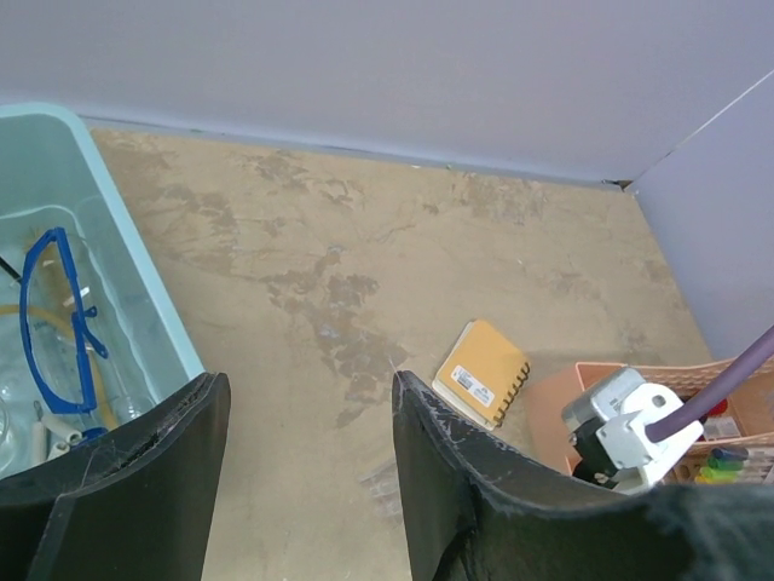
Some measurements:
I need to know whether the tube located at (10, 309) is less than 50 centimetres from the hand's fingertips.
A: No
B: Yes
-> B: Yes
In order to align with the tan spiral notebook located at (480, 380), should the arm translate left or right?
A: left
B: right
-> B: right
